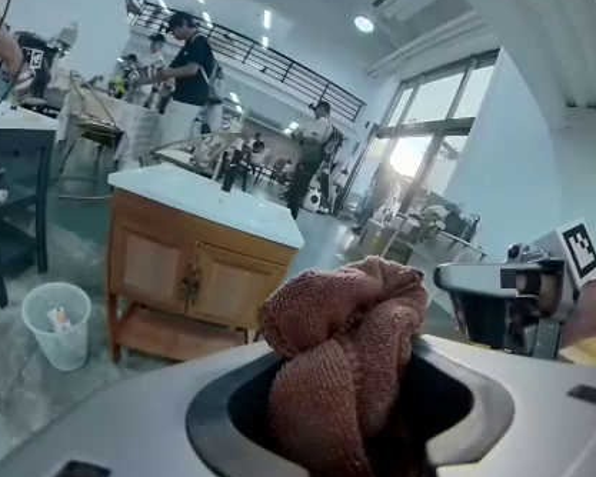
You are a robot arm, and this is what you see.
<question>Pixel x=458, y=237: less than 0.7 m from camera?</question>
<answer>No</answer>
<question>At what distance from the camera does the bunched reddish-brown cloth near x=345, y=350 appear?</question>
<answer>About 0.08 m</answer>
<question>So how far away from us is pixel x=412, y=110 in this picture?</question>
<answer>About 3.98 m</answer>
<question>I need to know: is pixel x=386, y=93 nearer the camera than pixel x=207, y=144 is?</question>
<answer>No</answer>
